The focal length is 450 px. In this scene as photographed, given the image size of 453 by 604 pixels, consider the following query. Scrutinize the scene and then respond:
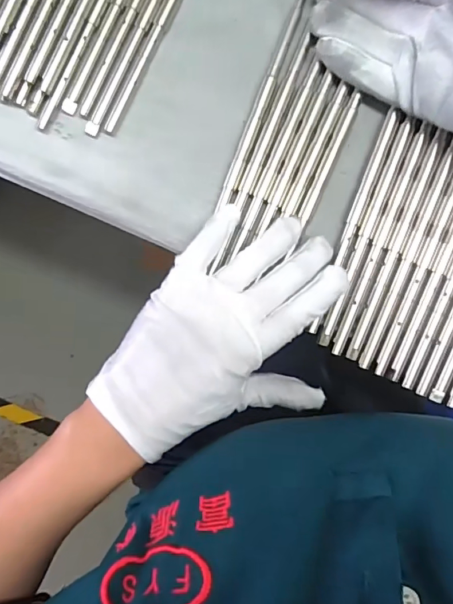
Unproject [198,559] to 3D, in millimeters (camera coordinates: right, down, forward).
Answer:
(-13, 109, 198)

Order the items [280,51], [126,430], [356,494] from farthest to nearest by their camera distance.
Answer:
1. [280,51]
2. [126,430]
3. [356,494]

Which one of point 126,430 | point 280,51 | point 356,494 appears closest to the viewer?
point 356,494

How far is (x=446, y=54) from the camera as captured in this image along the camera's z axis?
0.244 metres

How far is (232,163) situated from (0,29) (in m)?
0.162

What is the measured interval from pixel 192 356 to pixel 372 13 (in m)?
0.224

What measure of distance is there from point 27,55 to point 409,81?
22.7 centimetres

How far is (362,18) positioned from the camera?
0.260 m

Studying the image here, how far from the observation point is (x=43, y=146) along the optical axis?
27.9 centimetres

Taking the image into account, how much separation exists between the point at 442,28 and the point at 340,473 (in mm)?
237

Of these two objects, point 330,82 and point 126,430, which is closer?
point 126,430

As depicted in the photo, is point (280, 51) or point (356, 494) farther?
point (280, 51)

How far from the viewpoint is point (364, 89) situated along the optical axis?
0.270m

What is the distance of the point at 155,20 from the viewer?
270 millimetres

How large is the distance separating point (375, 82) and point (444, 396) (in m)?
0.196

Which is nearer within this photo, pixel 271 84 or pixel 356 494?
pixel 356 494

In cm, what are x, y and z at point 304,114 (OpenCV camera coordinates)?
(4.8, -11.8, 27.9)

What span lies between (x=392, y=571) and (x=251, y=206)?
19.8 centimetres

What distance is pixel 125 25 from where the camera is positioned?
0.269 m

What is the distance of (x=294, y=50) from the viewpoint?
27.6cm

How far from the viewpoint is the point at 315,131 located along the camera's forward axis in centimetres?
28.0

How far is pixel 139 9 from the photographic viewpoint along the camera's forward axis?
0.268 meters

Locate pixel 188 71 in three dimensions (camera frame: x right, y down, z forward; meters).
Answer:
(-0.025, -0.148, 0.279)
